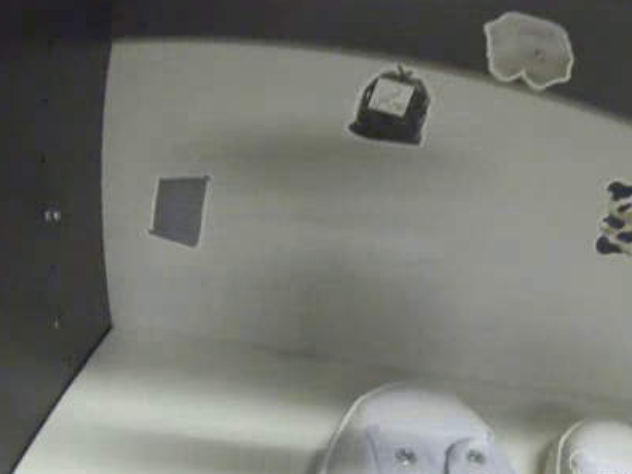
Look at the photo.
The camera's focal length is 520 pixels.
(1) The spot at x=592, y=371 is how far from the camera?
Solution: Roughly 28.1cm.
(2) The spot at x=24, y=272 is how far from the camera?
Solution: Roughly 20.8cm.
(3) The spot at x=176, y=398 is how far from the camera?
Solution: Roughly 24.6cm.
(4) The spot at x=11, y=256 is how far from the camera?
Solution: Roughly 19.7cm.
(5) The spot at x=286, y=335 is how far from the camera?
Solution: Roughly 29.3cm.
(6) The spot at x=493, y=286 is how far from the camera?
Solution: Roughly 26.9cm.
